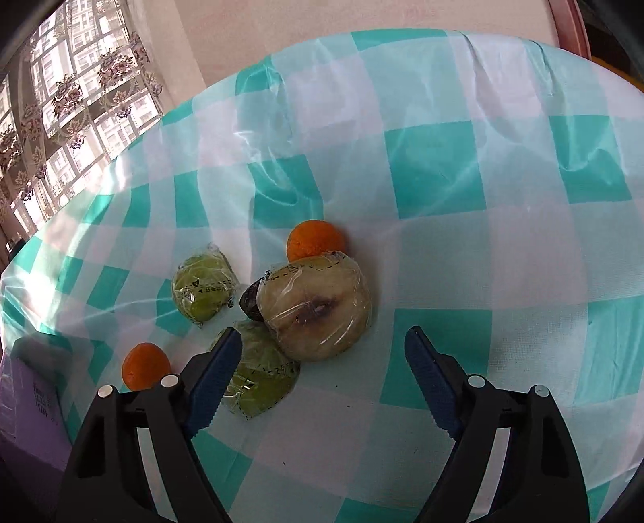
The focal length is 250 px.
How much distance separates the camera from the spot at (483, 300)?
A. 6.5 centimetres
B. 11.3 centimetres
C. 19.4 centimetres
B.
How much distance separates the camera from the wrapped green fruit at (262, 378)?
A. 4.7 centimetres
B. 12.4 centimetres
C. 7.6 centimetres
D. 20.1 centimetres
B.
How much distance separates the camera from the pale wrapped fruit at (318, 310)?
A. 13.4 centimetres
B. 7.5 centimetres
A.
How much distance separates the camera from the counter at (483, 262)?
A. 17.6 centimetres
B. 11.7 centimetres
B.
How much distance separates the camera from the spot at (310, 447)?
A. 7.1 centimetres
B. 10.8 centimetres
B.
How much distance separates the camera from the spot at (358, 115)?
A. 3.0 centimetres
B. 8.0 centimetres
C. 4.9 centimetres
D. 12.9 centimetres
D.
